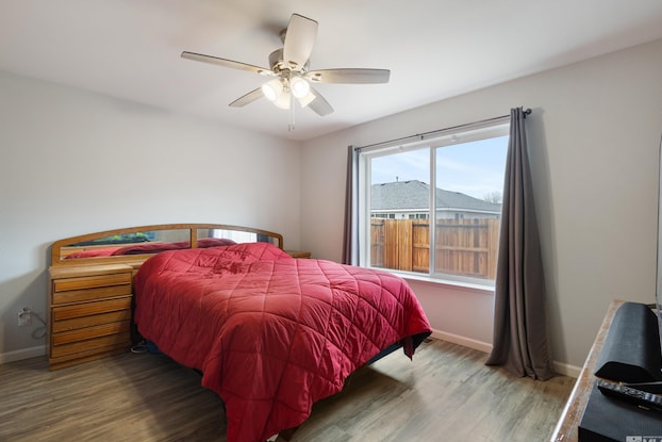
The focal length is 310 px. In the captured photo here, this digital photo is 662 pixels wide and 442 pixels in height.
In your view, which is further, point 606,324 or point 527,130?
point 527,130

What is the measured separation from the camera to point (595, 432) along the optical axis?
0.66 meters

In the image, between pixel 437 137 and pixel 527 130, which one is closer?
pixel 527 130

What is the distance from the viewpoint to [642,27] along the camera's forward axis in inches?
77.2

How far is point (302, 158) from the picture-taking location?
4.70 m

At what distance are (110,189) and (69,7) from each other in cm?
169

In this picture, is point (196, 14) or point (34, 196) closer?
point (196, 14)

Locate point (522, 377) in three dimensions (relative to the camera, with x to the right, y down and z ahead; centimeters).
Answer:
(146, 120, 239)

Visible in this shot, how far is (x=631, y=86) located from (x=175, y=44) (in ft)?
10.5

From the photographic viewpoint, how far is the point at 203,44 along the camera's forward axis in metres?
2.17

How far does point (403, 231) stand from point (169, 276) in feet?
8.16

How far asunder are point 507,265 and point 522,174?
0.75 metres

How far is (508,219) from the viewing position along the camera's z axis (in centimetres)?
259

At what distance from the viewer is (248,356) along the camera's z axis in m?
1.50

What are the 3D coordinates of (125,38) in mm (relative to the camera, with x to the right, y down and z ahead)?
(-1390, -1228, 2093)

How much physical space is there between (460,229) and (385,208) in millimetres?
988

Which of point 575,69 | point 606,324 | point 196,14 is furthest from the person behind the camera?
point 575,69

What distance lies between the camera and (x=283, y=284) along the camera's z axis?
2.20 metres

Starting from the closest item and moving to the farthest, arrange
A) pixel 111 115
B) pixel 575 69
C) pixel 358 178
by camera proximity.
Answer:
1. pixel 575 69
2. pixel 111 115
3. pixel 358 178

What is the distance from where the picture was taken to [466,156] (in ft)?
10.3

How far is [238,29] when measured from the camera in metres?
2.00

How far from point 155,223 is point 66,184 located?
2.68 ft

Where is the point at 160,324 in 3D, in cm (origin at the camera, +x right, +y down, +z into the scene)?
(-126, 76, 229)
